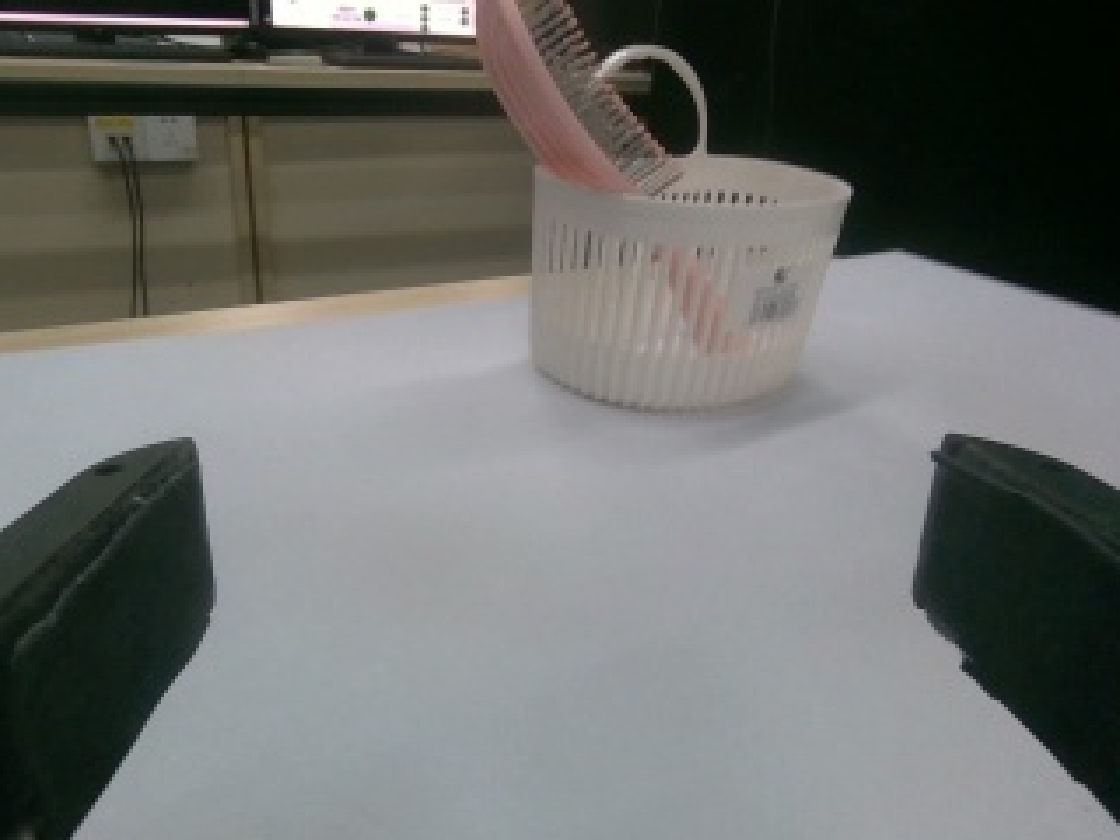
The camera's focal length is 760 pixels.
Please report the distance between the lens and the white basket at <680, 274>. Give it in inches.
I'd say 12.9 in.
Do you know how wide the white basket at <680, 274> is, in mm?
Approximately 137 mm.
